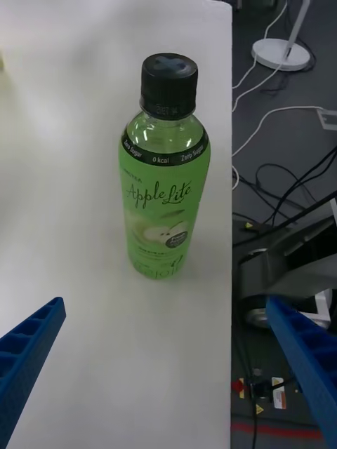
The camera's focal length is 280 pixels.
<question>Between the cap seen at <166, 86> and the small green plastic bottle seen at <164, 163>, which is further from where the shot was taken?</question>
<answer>The small green plastic bottle</answer>
<question>In this image, is the small green plastic bottle seen at <164, 163> narrower than 3 cm?</question>
<answer>No</answer>
<question>Please work out how wide the cap seen at <166, 86> is.</question>
<answer>2.9 cm</answer>
<question>what's the real distance the cap seen at <166, 86> to the small green plastic bottle seen at <164, 163></question>
<answer>4.2 cm</answer>
